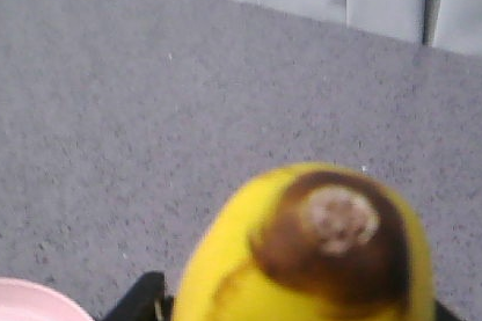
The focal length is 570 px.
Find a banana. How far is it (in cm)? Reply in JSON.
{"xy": [305, 307], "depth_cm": 6.9}
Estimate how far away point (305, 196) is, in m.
0.077
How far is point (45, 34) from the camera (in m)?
0.636
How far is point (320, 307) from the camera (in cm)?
6.9
